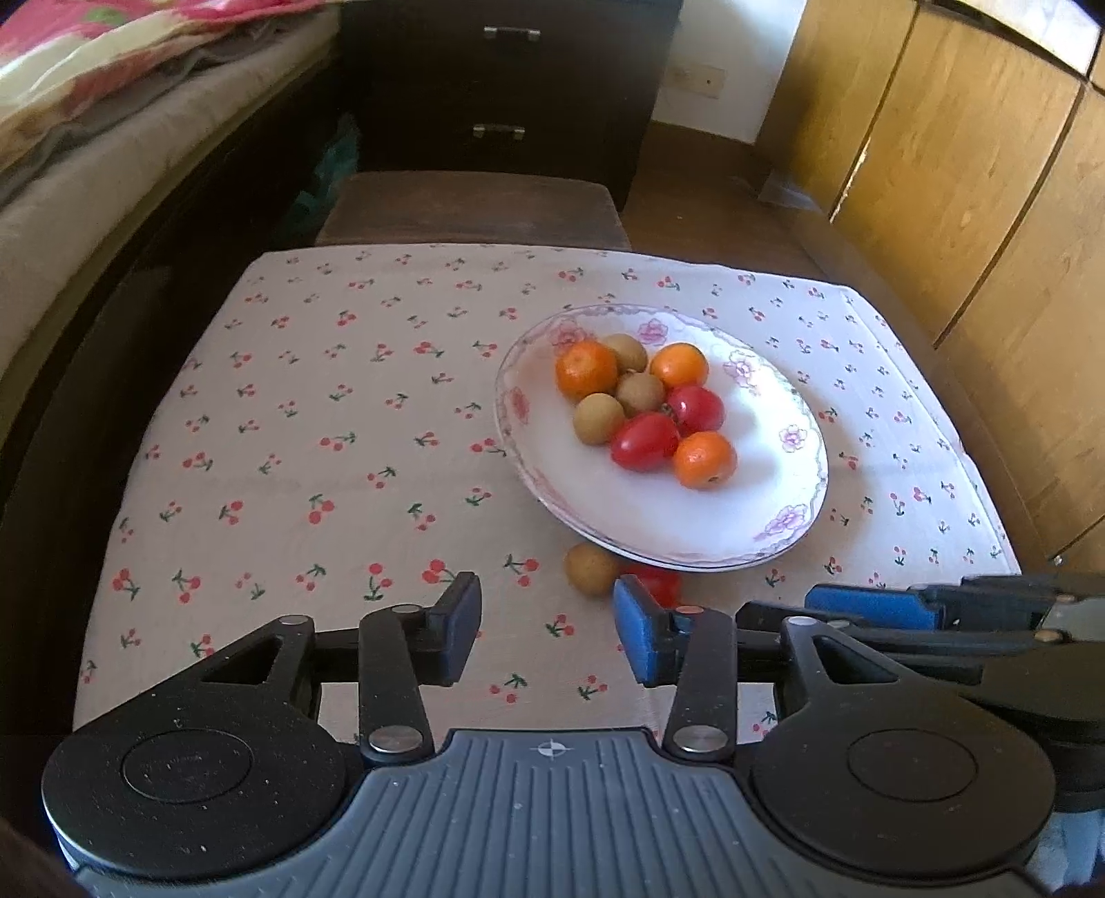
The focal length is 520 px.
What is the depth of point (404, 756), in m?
0.057
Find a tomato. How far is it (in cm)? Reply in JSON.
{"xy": [646, 441], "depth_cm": 25.6}
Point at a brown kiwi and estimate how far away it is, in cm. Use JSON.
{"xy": [639, 394], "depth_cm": 27.6}
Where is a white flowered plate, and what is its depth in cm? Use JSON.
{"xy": [657, 522], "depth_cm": 25.2}
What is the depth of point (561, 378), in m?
0.277
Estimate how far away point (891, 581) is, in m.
0.256
